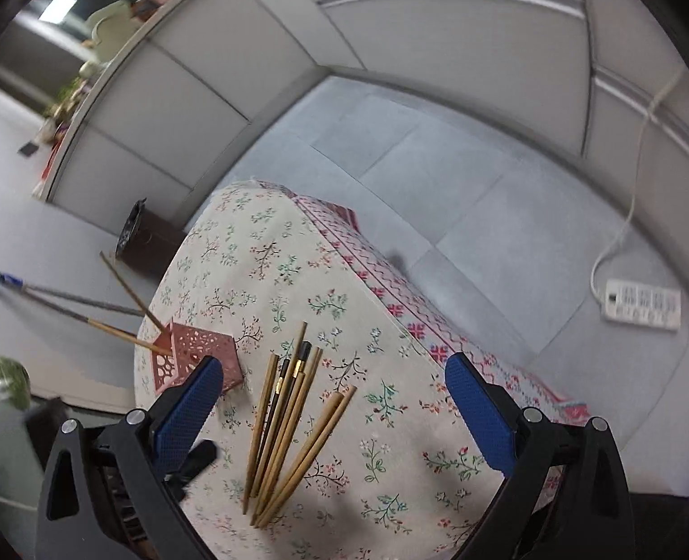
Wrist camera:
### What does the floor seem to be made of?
The floor seems to be made of grey tiles.

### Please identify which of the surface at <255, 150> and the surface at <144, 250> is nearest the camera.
the surface at <144, 250>

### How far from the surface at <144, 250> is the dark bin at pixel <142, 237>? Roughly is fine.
Best guess: 6 centimeters.

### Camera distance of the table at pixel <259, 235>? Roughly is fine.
I'd estimate 39 centimeters.

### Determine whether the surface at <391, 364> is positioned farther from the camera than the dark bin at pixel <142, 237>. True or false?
false

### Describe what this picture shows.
A gripper with blue pads is held over a floral tablecloth with several thin sticks and a pink openwork holder on it, with a grey floor, a white power strip and pale panels beyond.

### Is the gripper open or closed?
It is open.

